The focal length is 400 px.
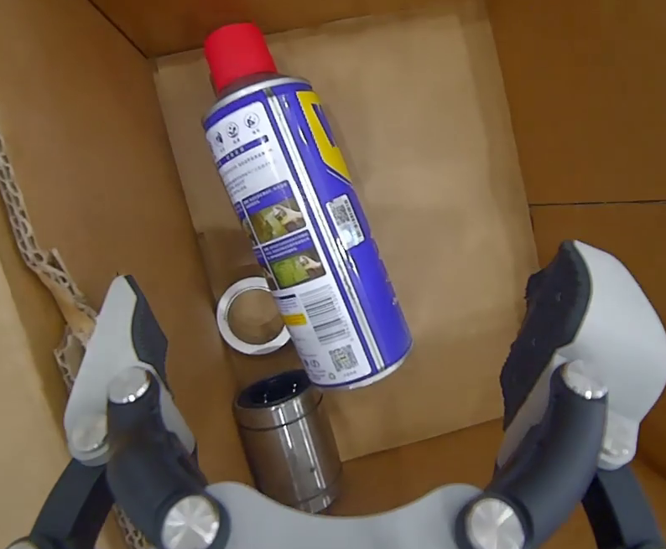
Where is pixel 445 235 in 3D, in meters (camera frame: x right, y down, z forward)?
(0.072, -0.026, 0.264)

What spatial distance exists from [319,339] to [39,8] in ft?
0.555

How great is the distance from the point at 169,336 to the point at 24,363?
0.250 feet

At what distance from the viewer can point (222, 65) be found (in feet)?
0.633

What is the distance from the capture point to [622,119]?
166 millimetres

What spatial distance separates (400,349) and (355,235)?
0.065m

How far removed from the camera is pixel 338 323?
20.2 cm

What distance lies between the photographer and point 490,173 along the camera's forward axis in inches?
10.20

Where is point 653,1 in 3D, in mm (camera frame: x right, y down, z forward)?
(122, -104, 133)

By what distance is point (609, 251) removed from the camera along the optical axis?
199 mm

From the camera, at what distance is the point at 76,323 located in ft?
0.376

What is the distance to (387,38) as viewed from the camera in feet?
0.791

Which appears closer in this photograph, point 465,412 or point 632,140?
point 632,140

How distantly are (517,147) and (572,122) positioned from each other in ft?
0.188

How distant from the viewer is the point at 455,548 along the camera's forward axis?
0.176 ft

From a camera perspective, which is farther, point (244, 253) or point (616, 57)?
point (244, 253)

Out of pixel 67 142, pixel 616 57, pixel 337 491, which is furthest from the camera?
pixel 337 491

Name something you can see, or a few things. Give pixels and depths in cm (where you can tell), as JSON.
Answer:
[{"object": "blue spray can", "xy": [304, 221], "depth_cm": 19.4}, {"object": "metal ring", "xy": [251, 328]}, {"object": "steel cylinder", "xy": [291, 438], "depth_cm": 22.3}]
